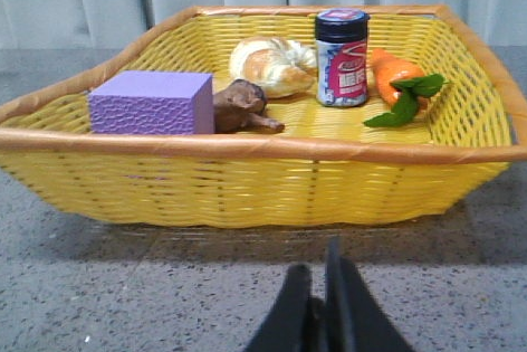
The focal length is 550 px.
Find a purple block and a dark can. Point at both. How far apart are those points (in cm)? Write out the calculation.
Purple block: pixel (141, 102), depth ≈ 31.6 cm
Dark can: pixel (342, 27), depth ≈ 46.1 cm
Difference in the image plane ≈ 14.5 cm
Depth difference = 46.1 - 31.6 = 14.5 cm
Distance = √(difference in the image plane² + depth difference²) = √(14.5² + 14.5²) = 20.5 cm
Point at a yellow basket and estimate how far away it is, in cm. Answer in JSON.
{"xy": [327, 171], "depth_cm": 25.5}
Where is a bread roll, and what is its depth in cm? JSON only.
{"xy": [279, 65], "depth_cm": 50.0}
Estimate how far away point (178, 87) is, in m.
0.334
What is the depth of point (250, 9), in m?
0.599
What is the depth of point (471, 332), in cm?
23.9
